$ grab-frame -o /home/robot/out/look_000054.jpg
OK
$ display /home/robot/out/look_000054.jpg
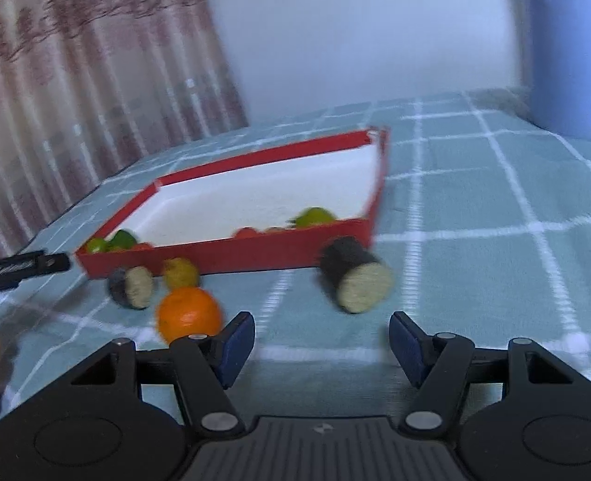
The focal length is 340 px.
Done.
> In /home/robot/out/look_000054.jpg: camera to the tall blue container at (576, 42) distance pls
Roughly 0.243 metres
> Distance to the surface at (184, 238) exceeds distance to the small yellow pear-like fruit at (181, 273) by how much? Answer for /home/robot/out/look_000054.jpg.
Roughly 0.092 metres
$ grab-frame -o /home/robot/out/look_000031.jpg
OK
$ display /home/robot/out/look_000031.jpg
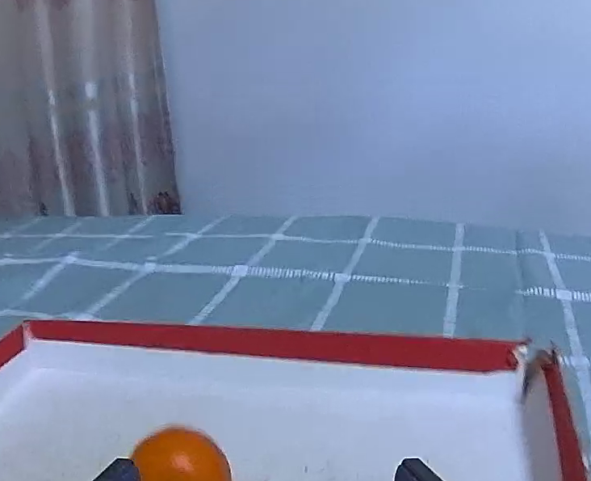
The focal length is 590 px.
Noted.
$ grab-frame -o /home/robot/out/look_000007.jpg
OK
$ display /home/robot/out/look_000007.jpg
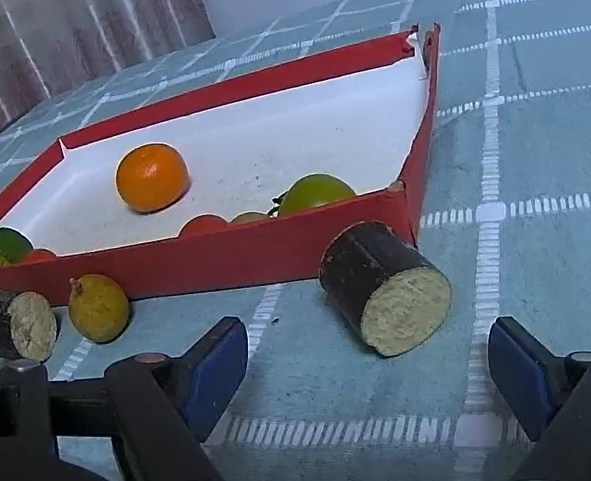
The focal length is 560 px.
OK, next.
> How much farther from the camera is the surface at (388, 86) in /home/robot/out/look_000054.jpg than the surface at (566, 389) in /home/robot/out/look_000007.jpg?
0.967 metres
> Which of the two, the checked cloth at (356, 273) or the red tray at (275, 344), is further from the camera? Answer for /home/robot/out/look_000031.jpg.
The checked cloth
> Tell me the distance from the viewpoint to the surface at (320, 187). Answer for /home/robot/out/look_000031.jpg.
Roughly 1.249 metres
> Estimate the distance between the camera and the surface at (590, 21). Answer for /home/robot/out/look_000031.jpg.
Roughly 0.884 metres
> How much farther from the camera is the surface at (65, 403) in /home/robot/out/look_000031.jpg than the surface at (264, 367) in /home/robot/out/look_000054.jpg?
0.146 metres
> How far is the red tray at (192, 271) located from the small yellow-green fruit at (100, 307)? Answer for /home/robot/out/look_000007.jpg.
Roughly 0.045 metres
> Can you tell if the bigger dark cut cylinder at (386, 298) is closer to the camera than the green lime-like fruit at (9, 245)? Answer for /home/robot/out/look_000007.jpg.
Yep
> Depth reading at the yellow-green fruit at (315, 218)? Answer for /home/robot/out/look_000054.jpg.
Roughly 0.240 metres
